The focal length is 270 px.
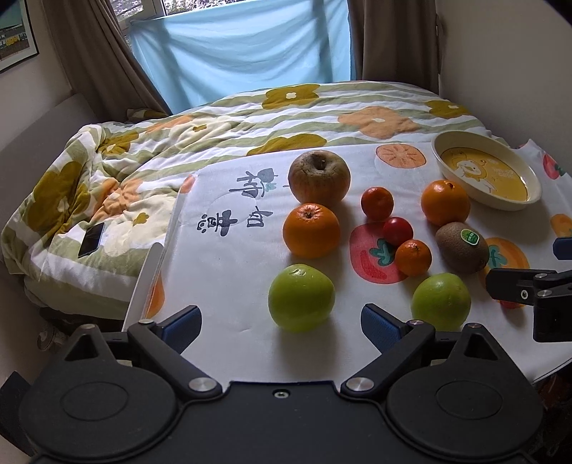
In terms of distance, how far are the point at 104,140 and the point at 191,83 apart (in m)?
0.67

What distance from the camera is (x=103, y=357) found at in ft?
0.21

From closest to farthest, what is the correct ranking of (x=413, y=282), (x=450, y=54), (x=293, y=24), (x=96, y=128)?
(x=413, y=282) → (x=96, y=128) → (x=450, y=54) → (x=293, y=24)

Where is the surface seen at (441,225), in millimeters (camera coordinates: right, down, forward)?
(180, -25, 262)

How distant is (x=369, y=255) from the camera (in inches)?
10.55

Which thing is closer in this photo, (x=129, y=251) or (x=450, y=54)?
(x=129, y=251)

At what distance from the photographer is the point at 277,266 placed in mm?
278

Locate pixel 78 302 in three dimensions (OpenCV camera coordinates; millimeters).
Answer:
(-601, 163, 608)

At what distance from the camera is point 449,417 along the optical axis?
4.2cm

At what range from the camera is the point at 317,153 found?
296 millimetres

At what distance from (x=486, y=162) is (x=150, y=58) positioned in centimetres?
175.9

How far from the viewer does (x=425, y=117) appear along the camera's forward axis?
0.84 m

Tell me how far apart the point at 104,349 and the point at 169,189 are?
798mm

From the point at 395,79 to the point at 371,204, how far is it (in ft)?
4.75

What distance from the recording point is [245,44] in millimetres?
1214

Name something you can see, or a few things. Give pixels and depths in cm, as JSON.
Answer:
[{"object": "green apple", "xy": [301, 296], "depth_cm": 20.2}]

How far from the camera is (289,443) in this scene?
0.143 ft

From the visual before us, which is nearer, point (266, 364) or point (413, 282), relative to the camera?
point (266, 364)
